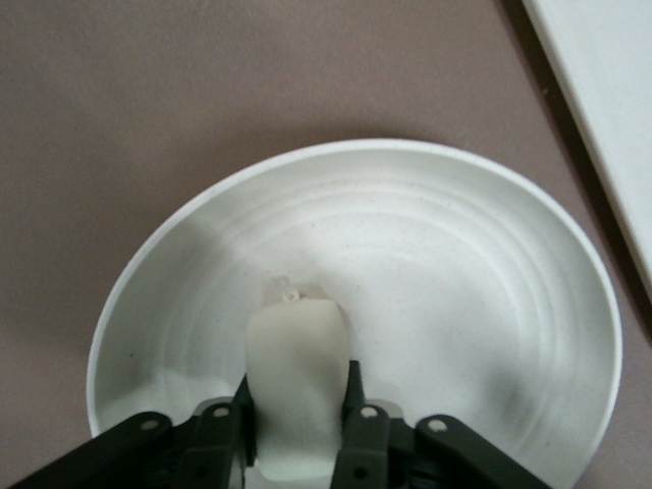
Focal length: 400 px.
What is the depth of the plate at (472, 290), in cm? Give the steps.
True size: about 17.3 cm
Edges: (123, 272), (620, 329)
Apparent size = sqrt((620 - 123)^2 + (329 - 272)^2) = 500 px
Distance = focal length * true size / apparent size = 400 * 17.3 / 500 = 13.8 cm
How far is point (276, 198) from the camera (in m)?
0.130
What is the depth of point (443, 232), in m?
0.140
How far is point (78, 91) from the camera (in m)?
0.129
